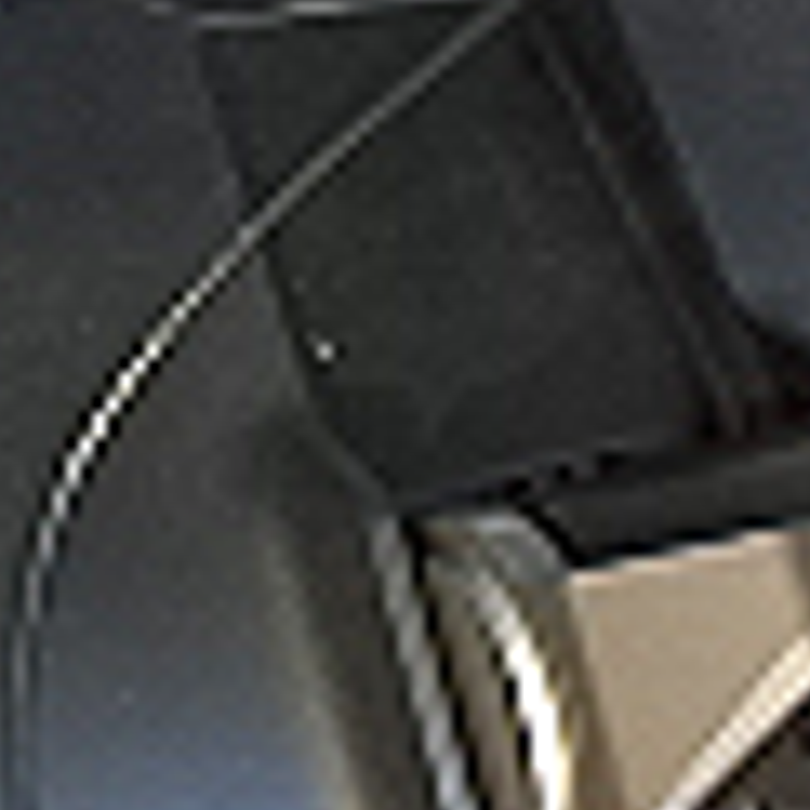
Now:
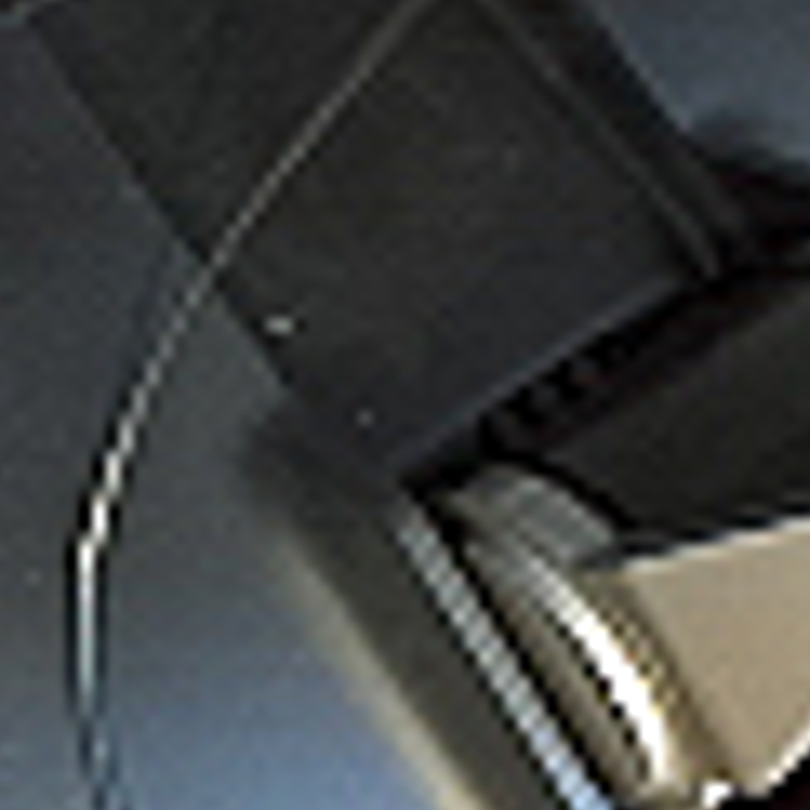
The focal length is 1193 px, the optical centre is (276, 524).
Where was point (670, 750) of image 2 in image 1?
[564, 789]
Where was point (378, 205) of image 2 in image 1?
[445, 280]
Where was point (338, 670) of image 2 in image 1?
[274, 656]
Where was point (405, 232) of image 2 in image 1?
[462, 310]
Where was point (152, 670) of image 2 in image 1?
[101, 595]
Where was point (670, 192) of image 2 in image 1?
[714, 354]
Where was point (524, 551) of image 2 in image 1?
[478, 564]
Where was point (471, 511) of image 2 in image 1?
[442, 530]
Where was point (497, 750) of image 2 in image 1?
[399, 771]
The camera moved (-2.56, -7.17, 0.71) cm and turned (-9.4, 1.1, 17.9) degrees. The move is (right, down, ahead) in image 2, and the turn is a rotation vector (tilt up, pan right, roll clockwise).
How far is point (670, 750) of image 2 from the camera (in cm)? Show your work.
In image 1: (564, 789)
Lens distortion: small
Corrected for the turn = (564, 789) rotated by (9.4, -1.1, -17.9) degrees = (572, 497)
Parallax in y = 497 − 750 = -253 px
Pixels from centre = 497 − 524 = -27 px
Depth = (focal length × move down − pixels from centre × move ahead) / parallax = (1193 × (-7.17) − (-27) × 0.71) / (-253) = (-8553.81 − (-19.17)) / (-253) = -8534.64 / (-253) = 33.7 cm
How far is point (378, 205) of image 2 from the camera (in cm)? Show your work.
In image 1: (445, 280)
Lens distortion: small
Corrected for the turn = (445, 280) rotated by (9.4, -1.1, -17.9) degrees = (312, 31)
Parallax in y = 31 − 205 = -174 px
Pixels from centre = 31 − 524 = -493 px
Depth = (focal length × move down − pixels from centre × move ahead) / parallax = (1193 × (-7.17) − (-493) × 0.71) / (-174) = (-8553.81 − (-350.03)) / (-174) = -8203.78 / (-174) = 47.1 cm
